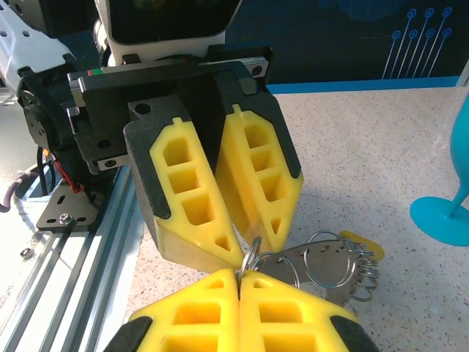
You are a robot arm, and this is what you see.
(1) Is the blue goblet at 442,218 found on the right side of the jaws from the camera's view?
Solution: Yes.
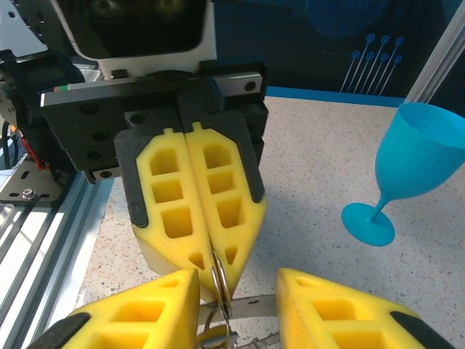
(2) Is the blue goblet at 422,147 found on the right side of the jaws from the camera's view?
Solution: Yes.
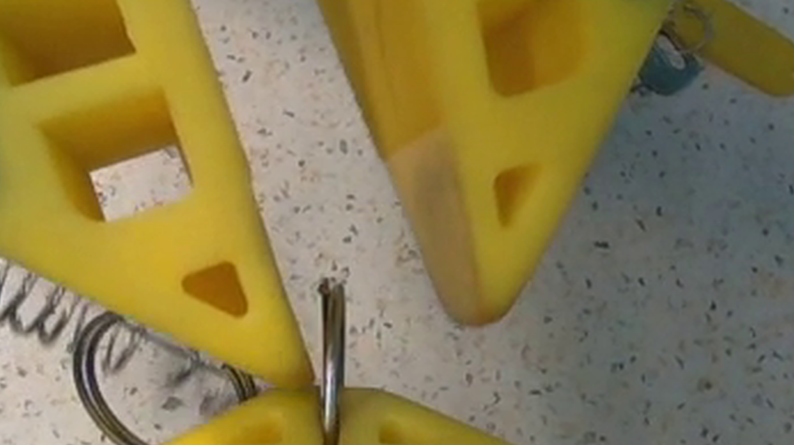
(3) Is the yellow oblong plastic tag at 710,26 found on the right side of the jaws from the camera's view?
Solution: Yes.
